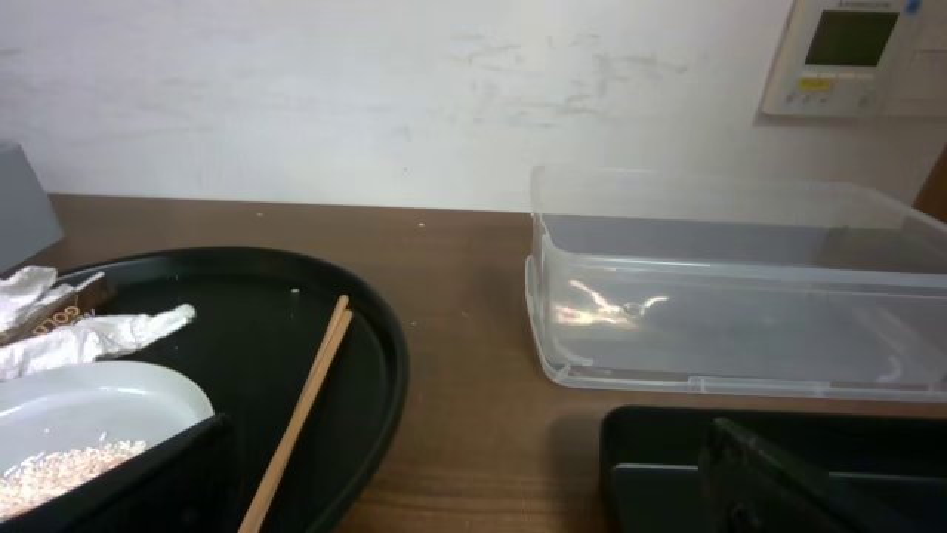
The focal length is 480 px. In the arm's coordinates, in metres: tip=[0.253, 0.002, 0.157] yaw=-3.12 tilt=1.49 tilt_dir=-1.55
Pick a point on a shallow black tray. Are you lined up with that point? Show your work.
Shallow black tray: at (261, 293)
Going straight down, the gripper lands: below the image
Offset right in the image ≈ -0.183 m
Offset up in the image ≈ 0.295 m
Image right, in the arm's axes = (cos(yaw), sin(yaw)) = (cos(-3.12), sin(-3.12)) = (-1.000, -0.022)
Image up, in the arm's axes = (-sin(yaw), cos(yaw)) = (0.022, -1.000)
Move = offset right × image right + offset up × image up = -0.183 × (-1.000, -0.022) + 0.295 × (0.022, -1.000) = (0.189, -0.291) m
Target = tip + move = (0.253, 0.002) + (0.189, -0.291) = (0.442, -0.289) m
Length of the move = √(0.189² + (-0.291)²) = 0.347 m
Lined up (within 0.02 m)? 0.347 ≥ 0.02, so no
